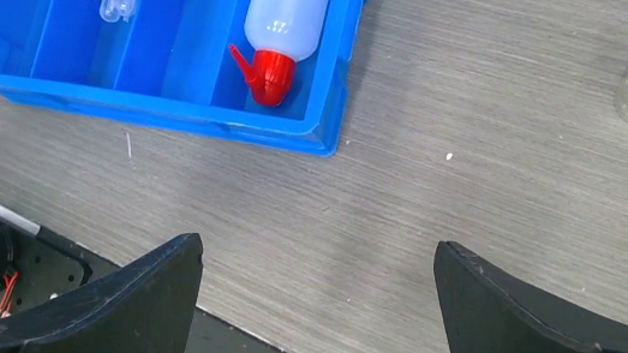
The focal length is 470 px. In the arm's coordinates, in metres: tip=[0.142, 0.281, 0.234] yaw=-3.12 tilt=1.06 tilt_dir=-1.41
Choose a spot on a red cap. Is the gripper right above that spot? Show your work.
Red cap: pixel (270, 73)
Going straight down, the gripper lands at: (391, 268)
Error right in the picture: about -0.080 m
Error up in the picture: about 0.143 m
Picture right, in the arm's axes = (cos(yaw), sin(yaw)) = (cos(-3.12), sin(-3.12)) = (-1.000, -0.022)
Picture up, in the arm's axes = (-sin(yaw), cos(yaw)) = (0.022, -1.000)
Move = error right * picture right + error up * picture up = -0.080 * (-1.000, -0.022) + 0.143 * (0.022, -1.000) = (0.083, -0.141) m
Target = tip + move = (0.142, 0.281) + (0.083, -0.141) = (0.225, 0.140) m
Distance to move = sqrt(0.083^2 + (-0.141)^2) = 0.164 m
Lined up (within 0.02 m)? 0.164 >= 0.02, so no
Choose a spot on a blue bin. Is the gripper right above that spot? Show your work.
Blue bin: pixel (132, 61)
Going straight down, the gripper lands at: (391, 268)
Error right in the picture: about -0.198 m
Error up in the picture: about 0.163 m
Picture right, in the arm's axes = (cos(yaw), sin(yaw)) = (cos(-3.12), sin(-3.12)) = (-1.000, -0.022)
Picture up, in the arm's axes = (-sin(yaw), cos(yaw)) = (0.022, -1.000)
Move = error right * picture right + error up * picture up = -0.198 * (-1.000, -0.022) + 0.163 * (0.022, -1.000) = (0.202, -0.159) m
Target = tip + move = (0.142, 0.281) + (0.202, -0.159) = (0.344, 0.122) m
Distance to move = sqrt(0.202^2 + (-0.159)^2) = 0.257 m
Lined up (within 0.02 m)? 0.257 >= 0.02, so no
